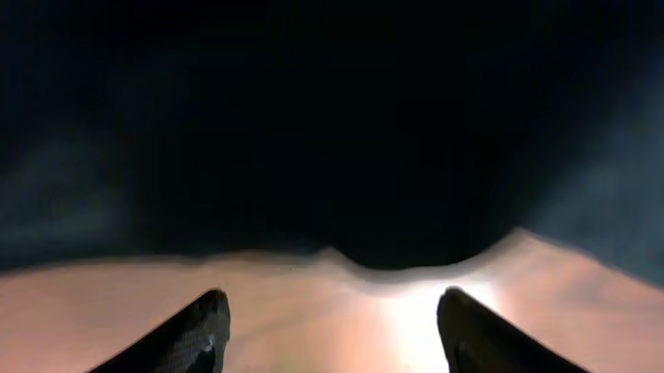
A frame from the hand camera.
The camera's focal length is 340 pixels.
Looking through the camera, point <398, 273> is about 15.7 cm away.
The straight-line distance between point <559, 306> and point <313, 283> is 13.0 cm.
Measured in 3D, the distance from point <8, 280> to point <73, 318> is 3.4 cm.
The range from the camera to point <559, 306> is 17.5 cm.
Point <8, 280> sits 15.2 cm from the camera.
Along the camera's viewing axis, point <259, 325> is 17.9 cm out.
